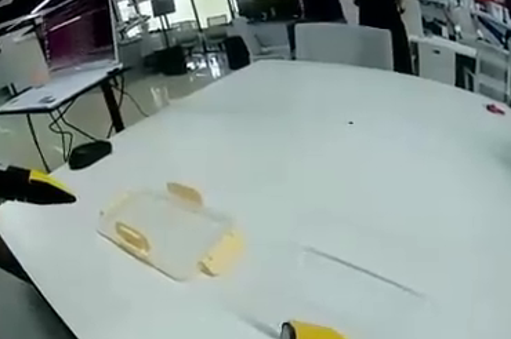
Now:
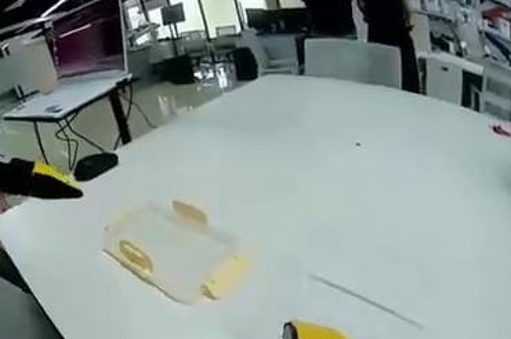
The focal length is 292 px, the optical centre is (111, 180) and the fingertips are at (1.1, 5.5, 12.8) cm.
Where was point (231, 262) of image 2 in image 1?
[227, 239]
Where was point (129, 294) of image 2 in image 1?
[126, 273]
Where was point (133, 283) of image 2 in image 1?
[130, 263]
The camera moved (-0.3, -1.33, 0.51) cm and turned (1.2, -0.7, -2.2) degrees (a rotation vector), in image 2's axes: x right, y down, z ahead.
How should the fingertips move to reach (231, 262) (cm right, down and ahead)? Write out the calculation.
Same point in image 1: (227, 239)
Lens distortion: too large to triangulate
Depth by eye: about 30.6 cm
Right of the camera: about 13.8 cm
Down from the camera: about 9.4 cm
From the fingertips = (right, down, depth) - fingertips = (13.8, 9.4, 30.6) - (1.1, 5.5, 12.8) = (12.7, 3.9, 17.8) cm
Between the fingers? no
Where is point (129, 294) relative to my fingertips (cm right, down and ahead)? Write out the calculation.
Same point in image 1: (126, 273)
Lens distortion: too large to triangulate
Depth by eye: about 31.2 cm
Right of the camera: about 2.0 cm
Down from the camera: about 12.9 cm
From the fingertips = (right, down, depth) - fingertips = (2.0, 12.9, 31.2) - (1.1, 5.5, 12.8) = (0.9, 7.4, 18.4) cm
Between the fingers? no
